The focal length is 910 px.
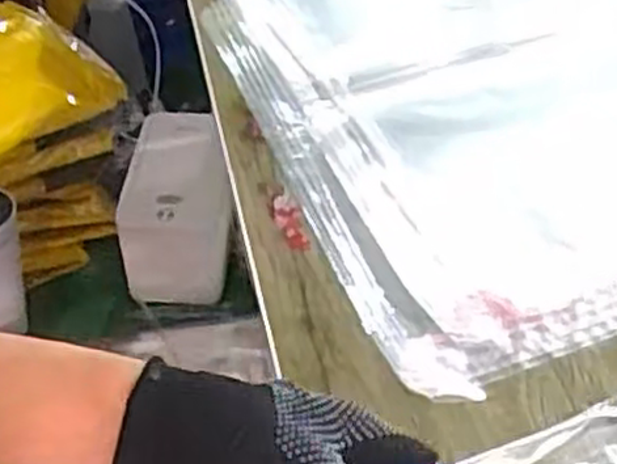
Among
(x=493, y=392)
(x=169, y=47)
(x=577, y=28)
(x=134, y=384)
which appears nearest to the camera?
(x=134, y=384)

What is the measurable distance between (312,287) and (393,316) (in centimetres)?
5.5

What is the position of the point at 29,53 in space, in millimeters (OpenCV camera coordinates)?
(-305, -195, 976)

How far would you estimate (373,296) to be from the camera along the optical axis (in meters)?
0.555

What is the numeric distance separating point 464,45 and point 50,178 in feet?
1.787

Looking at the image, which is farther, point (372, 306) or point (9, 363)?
point (372, 306)

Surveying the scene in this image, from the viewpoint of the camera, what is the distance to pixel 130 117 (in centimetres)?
100.7

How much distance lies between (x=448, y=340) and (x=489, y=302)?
0.035 metres

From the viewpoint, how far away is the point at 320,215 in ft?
1.950

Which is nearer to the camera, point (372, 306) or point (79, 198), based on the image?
point (372, 306)

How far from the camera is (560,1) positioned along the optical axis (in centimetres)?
76.2

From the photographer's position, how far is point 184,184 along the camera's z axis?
1.058m

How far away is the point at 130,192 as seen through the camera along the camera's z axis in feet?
3.531

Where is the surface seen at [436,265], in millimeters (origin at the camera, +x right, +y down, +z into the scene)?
(81, 20, 575)

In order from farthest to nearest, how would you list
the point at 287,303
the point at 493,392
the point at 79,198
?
the point at 79,198 → the point at 287,303 → the point at 493,392

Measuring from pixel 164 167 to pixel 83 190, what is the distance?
10.6 cm

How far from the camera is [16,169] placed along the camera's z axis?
0.966 m

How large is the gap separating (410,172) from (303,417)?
0.300 meters

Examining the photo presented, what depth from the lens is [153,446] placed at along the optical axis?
1.193 ft

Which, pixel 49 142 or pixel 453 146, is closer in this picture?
pixel 453 146

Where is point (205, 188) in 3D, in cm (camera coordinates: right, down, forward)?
(-12.0, -5.1, 105.0)

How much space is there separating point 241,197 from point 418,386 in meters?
0.191

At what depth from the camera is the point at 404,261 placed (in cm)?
57.5
